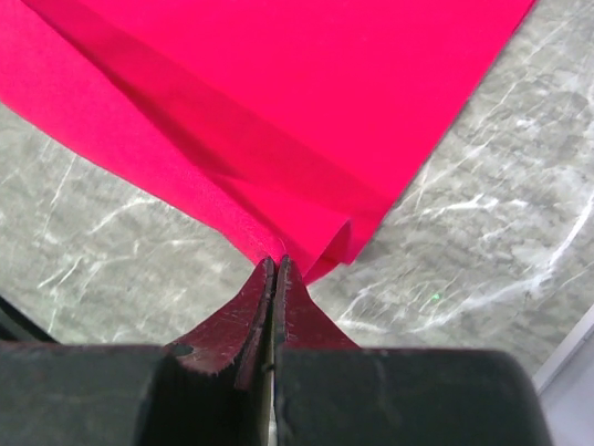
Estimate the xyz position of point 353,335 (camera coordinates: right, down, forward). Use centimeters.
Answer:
(3.4, 6.8, 26.5)

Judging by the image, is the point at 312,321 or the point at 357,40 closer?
the point at 312,321

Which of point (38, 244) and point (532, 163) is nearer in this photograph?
point (532, 163)

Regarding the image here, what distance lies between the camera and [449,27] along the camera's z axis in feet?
0.782

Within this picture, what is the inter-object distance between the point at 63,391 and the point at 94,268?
28.5cm

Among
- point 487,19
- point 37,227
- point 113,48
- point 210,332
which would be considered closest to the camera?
point 210,332

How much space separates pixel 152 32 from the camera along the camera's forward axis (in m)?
0.266

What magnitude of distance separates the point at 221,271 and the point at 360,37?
0.536 ft

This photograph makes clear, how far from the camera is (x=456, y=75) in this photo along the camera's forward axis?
24.1 centimetres

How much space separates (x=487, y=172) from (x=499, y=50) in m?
0.067

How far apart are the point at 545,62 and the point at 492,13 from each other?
0.129 feet

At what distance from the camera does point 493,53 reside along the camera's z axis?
237 mm

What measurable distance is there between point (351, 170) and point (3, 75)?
22.5 centimetres

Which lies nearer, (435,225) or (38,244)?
(435,225)

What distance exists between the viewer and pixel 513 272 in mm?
247

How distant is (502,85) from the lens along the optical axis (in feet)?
0.785

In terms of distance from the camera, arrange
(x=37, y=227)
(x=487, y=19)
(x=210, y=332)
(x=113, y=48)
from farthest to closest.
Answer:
1. (x=37, y=227)
2. (x=113, y=48)
3. (x=487, y=19)
4. (x=210, y=332)

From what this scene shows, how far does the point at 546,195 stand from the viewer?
0.789ft

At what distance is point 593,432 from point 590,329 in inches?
2.31

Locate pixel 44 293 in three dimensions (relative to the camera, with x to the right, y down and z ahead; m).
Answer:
(-0.175, 0.049, 0.298)

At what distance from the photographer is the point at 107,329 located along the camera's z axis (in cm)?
29.2

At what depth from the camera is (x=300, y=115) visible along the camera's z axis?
25.6 cm

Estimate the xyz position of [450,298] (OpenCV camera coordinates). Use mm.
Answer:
(89, 44, 254)
